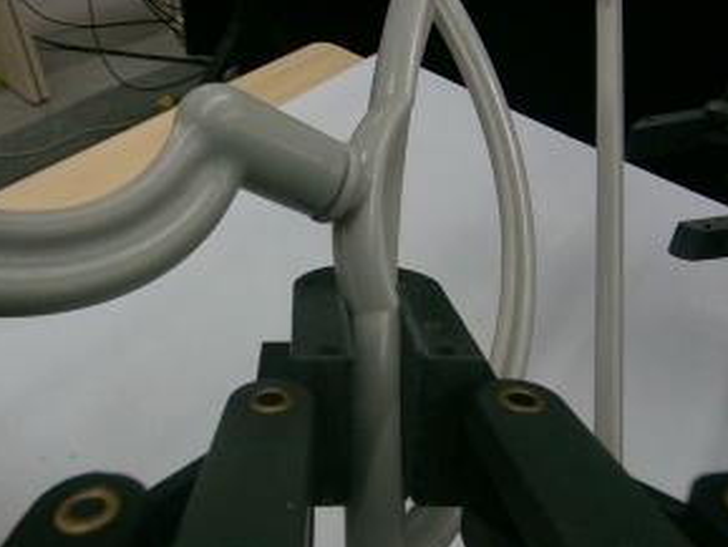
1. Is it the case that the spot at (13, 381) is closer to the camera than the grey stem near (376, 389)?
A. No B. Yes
A
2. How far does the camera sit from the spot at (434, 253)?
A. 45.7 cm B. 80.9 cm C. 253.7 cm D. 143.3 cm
A
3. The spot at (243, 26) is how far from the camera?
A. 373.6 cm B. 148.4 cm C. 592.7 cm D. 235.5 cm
B
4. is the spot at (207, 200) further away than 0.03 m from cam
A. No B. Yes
B
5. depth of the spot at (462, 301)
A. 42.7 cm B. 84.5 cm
A
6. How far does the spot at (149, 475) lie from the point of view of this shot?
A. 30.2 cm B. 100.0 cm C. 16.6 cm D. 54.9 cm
A
